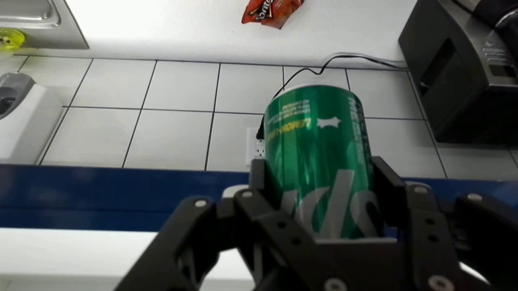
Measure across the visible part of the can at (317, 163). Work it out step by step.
True span ≈ 5.1 cm
Opposite edges: (268, 170), (371, 157)
Apparent span = √((371 - 268)² + (170 - 157)²) = 104 px
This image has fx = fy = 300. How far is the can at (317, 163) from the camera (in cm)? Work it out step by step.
Depth = focal length × true span / apparent span = 300 × 5.1 / 104 = 14.7 cm
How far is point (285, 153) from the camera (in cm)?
14.3
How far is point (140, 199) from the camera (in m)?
0.326
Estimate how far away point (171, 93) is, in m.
0.871
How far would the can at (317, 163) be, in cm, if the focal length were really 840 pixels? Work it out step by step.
Depth = focal length × true span / apparent span = 840 × 5.1 / 104 = 41.2 cm
